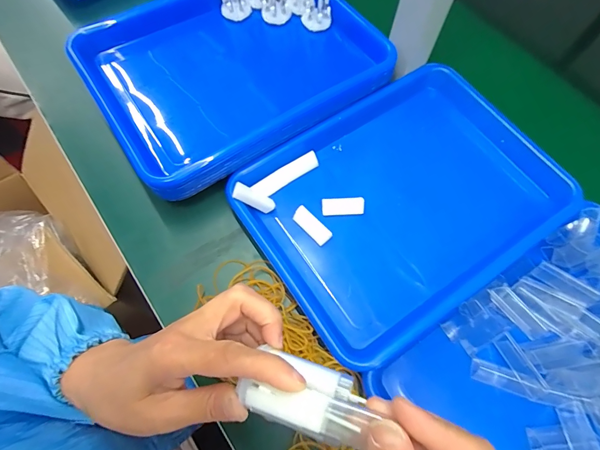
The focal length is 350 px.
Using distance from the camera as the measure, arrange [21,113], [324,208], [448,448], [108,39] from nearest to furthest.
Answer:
1. [448,448]
2. [324,208]
3. [108,39]
4. [21,113]

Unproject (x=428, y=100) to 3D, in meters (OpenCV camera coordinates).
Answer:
(0.168, -0.163, 0.456)

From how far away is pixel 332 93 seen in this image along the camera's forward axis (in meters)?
0.394

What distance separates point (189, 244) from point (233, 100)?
0.934ft

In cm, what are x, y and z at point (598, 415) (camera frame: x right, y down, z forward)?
(26.0, 16.6, 30.2)

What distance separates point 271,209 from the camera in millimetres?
388

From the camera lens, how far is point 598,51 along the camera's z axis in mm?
969

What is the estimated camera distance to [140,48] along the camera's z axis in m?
0.459

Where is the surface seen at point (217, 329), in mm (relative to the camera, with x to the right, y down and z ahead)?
(-52, 66, 218)

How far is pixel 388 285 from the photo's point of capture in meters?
0.371

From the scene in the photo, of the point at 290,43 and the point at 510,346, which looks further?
the point at 290,43

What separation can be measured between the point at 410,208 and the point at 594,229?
7.37 inches

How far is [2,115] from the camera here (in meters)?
0.887

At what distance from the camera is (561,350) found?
1.085ft

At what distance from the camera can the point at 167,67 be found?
49.3cm

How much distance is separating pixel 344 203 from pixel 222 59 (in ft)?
0.973

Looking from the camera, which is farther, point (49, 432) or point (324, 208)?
point (324, 208)

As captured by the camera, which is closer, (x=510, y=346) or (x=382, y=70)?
(x=510, y=346)

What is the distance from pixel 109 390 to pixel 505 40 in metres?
0.769

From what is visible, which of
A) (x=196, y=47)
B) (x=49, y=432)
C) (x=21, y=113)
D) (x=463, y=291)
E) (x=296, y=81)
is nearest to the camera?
(x=49, y=432)

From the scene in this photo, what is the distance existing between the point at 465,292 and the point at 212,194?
0.959ft

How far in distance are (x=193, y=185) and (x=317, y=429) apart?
263mm

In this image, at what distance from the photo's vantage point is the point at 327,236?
14.67 inches
